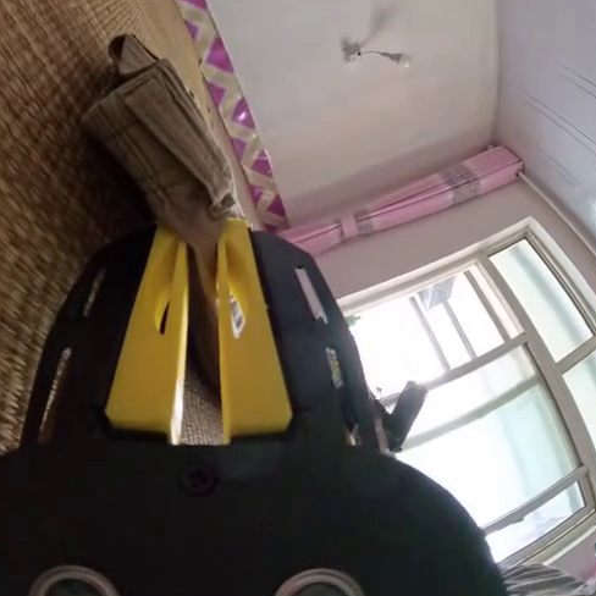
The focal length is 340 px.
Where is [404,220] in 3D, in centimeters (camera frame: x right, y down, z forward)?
(121.0, -80.4, 374.1)

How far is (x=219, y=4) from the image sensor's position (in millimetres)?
1878

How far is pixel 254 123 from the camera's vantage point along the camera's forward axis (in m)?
2.841

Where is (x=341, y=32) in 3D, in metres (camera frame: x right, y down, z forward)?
(0.495, -2.149, 2.333)

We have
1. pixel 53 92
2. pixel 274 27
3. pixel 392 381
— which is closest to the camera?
pixel 53 92

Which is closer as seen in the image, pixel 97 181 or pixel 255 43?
pixel 97 181

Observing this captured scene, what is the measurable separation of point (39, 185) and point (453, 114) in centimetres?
415.3

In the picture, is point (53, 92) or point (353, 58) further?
point (353, 58)

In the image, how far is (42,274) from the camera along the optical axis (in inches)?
8.08

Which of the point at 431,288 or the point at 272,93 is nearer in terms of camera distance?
the point at 272,93

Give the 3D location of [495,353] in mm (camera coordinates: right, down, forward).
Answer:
(1921, 607, 3166)

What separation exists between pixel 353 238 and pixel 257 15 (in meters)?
2.466

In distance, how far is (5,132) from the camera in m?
0.171

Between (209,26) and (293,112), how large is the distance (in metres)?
1.129

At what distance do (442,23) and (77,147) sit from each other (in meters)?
3.570

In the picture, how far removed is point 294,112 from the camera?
2.879 meters

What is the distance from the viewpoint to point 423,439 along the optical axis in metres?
2.985

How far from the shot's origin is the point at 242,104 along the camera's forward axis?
2636mm

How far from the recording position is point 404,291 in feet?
11.793

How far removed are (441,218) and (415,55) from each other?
1753mm

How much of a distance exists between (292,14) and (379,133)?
156.1 centimetres

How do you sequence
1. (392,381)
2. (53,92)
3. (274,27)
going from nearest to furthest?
(53,92) < (274,27) < (392,381)

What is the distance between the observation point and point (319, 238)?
3.667m
